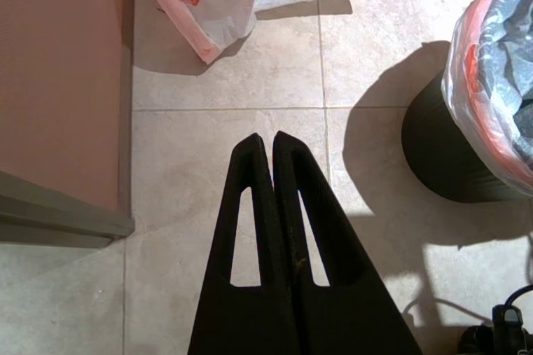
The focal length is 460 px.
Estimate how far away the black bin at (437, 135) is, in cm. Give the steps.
Real span ≈ 17.0 cm
Endpoints: (414, 98), (480, 201)
Span in the image = √((480 - 414)² + (201 - 98)²) = 122 px
Depth = focal length × real span / span in the image = 460 × 17.0 / 122 = 64.1 cm
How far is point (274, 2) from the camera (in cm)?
72.8
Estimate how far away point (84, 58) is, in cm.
46.4
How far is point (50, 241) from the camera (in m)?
0.448
